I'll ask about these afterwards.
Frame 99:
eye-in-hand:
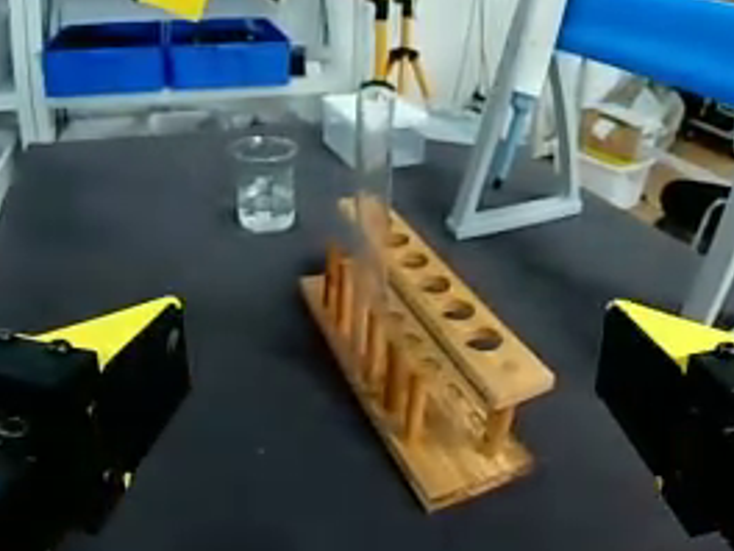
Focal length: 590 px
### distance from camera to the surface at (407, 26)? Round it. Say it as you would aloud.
two hundred eleven centimetres

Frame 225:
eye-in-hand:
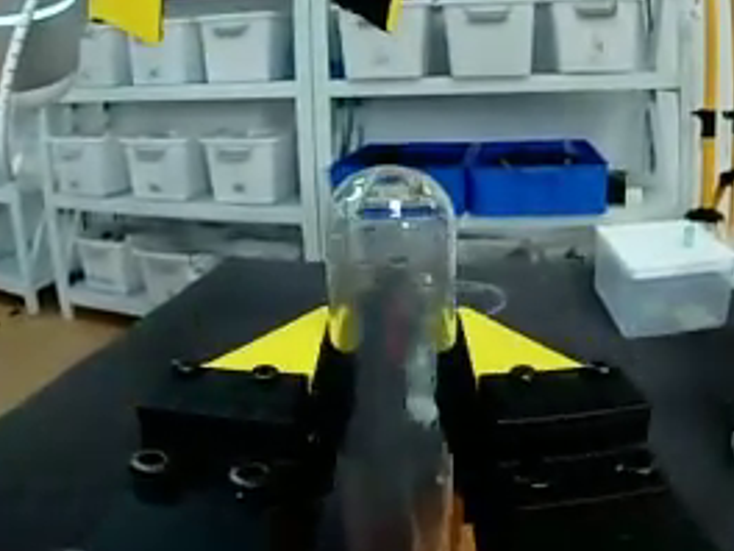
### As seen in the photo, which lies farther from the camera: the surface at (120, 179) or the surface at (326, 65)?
the surface at (120, 179)

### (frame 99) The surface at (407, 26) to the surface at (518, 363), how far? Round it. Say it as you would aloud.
two hundred seven centimetres

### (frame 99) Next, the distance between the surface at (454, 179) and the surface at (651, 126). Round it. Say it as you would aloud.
two hundred forty-one centimetres

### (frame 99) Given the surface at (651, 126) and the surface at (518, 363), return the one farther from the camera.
the surface at (651, 126)

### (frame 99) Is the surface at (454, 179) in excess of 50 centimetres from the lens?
yes

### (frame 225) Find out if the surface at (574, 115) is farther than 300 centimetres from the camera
no

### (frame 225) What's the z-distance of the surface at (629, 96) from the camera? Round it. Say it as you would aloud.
two hundred five centimetres

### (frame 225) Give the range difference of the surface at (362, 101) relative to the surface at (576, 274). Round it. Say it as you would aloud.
one hundred sixty-six centimetres

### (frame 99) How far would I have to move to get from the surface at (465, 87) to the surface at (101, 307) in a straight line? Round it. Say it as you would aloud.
two hundred sixty-five centimetres

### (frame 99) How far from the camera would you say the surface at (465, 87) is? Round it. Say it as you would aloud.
two hundred eighty-two centimetres

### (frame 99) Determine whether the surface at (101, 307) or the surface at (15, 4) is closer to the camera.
the surface at (101, 307)

